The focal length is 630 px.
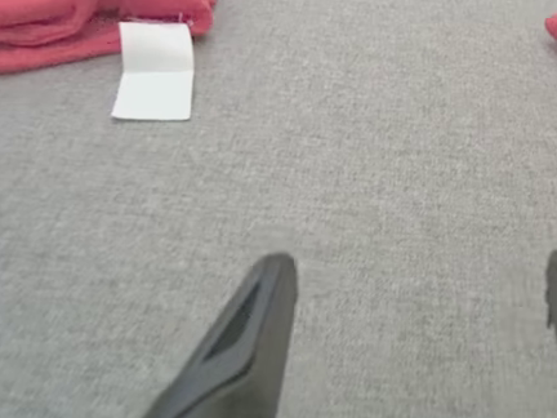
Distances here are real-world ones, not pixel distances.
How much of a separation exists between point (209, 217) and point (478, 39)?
6.91 inches

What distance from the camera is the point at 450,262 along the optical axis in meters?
0.184

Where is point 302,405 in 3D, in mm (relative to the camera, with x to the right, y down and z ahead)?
(6, 47, 153)

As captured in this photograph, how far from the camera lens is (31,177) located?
0.692ft

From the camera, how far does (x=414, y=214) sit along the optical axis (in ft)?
0.649

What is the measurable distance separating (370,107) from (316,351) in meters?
0.113

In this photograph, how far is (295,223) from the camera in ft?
0.642

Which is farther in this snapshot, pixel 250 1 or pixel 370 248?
pixel 250 1

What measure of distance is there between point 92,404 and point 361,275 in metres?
0.075

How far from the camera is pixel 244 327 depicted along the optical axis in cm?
9.1

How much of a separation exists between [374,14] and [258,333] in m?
0.258

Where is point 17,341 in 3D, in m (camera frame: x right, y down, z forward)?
(-0.062, 0.032, 0.169)

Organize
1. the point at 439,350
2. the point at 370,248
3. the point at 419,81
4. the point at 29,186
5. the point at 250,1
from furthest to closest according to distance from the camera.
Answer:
1. the point at 250,1
2. the point at 419,81
3. the point at 29,186
4. the point at 370,248
5. the point at 439,350

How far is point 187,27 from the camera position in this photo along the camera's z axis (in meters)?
0.266

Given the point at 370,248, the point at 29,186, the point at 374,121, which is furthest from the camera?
the point at 374,121

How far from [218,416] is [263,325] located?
0.015 metres

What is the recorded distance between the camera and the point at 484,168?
216 millimetres

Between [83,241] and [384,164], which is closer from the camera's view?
[83,241]

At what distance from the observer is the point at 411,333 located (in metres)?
0.166

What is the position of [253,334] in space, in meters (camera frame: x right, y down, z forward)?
(-0.003, 0.017, 0.088)

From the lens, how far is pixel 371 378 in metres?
0.157

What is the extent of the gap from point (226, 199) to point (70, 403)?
7.4 cm

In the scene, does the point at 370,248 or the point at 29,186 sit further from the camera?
the point at 29,186
